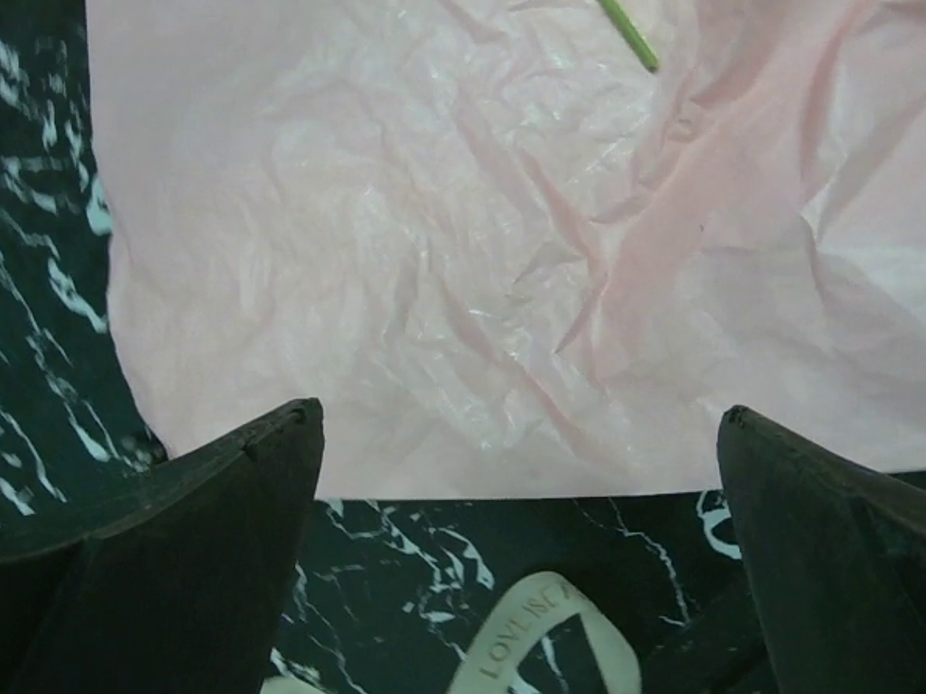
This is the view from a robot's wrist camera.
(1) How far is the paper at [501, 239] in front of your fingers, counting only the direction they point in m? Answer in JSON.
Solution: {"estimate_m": 0.141}
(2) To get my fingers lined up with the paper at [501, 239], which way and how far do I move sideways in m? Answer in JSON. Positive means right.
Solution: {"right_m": -0.010}
